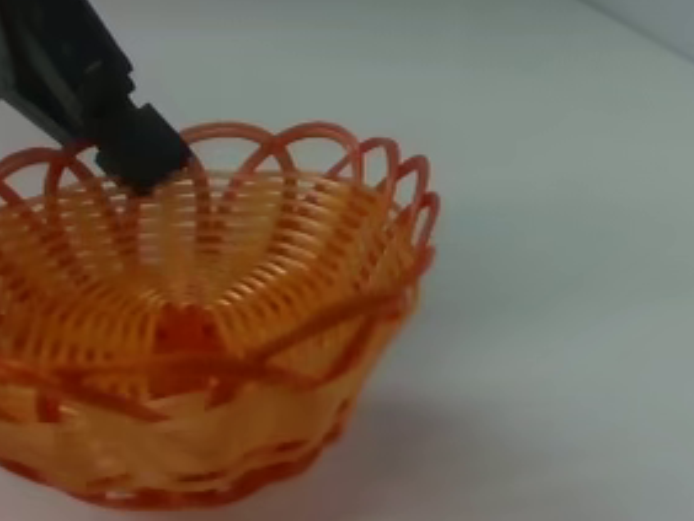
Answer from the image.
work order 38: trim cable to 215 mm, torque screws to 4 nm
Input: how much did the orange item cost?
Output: can't tell from the photo
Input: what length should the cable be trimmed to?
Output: the cable should be trimmed to 215 mm.
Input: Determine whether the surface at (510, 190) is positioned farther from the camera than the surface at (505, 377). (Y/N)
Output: Y
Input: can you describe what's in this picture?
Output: a black gripper reaches in from the top left to the rim of an empty-looking orange woven basket sitting on a plain pale surface.
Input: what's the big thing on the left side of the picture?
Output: it's an orange woven basket with a looped rim.
